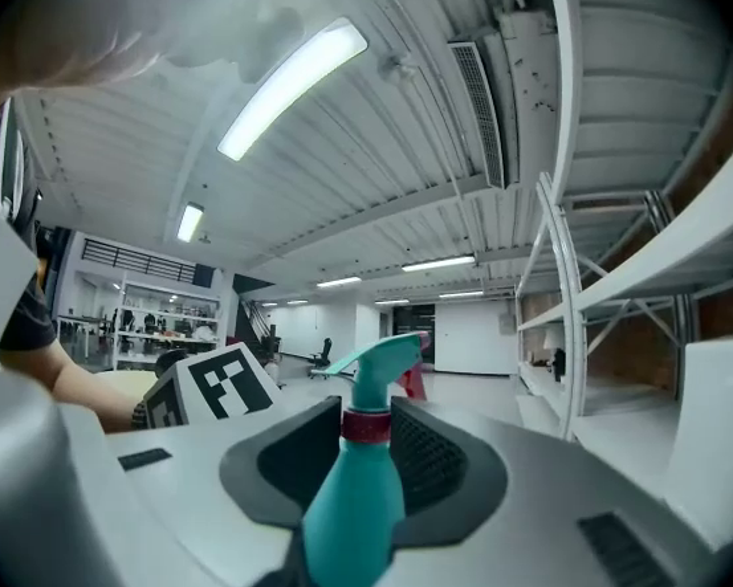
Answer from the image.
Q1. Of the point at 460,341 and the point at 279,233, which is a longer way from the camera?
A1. The point at 460,341.

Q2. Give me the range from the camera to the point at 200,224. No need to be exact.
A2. 8 feet.

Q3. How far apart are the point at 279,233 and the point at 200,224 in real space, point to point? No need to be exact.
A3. 4 feet.

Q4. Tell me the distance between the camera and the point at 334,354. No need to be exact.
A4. 18 feet.

